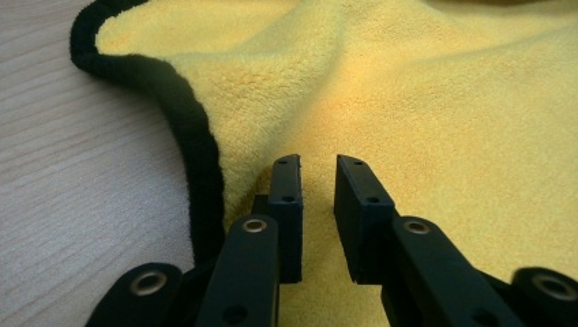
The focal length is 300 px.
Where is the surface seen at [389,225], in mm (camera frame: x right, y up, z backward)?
(24, -15, -70)

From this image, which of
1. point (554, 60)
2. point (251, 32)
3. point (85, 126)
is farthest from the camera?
point (554, 60)

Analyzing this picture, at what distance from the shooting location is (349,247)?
0.080 m

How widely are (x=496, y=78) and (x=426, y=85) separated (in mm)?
53

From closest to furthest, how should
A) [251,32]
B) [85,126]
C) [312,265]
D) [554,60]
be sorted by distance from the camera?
[312,265]
[85,126]
[251,32]
[554,60]

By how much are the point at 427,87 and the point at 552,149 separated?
0.069 m

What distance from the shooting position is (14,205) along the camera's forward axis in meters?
0.102

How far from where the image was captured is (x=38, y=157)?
110 mm

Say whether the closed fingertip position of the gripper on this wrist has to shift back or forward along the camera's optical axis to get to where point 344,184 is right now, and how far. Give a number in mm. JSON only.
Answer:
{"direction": "back", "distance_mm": 26}

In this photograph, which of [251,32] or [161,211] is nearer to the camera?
[161,211]

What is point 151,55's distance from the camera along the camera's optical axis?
123 mm

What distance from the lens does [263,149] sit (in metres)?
0.103

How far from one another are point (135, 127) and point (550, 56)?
0.231m

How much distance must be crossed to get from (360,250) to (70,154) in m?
0.111

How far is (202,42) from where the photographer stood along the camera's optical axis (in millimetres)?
129

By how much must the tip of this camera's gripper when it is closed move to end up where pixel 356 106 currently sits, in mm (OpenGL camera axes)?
(19, 32, -12)

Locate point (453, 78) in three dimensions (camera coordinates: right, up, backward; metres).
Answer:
(0.083, 0.043, -0.149)

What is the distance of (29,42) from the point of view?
132 millimetres

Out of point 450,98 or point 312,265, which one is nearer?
point 312,265

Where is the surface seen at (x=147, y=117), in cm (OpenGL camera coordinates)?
(-5.8, 1.9, -12.1)

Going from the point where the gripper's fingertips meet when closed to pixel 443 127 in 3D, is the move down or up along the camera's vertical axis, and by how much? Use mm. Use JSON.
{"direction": "up", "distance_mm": 24}

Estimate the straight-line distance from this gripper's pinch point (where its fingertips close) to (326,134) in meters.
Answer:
0.020

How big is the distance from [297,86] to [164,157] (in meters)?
0.060

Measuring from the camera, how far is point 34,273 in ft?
0.311

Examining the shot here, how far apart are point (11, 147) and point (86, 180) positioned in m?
0.031

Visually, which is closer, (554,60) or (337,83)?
(337,83)

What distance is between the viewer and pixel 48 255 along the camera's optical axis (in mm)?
97
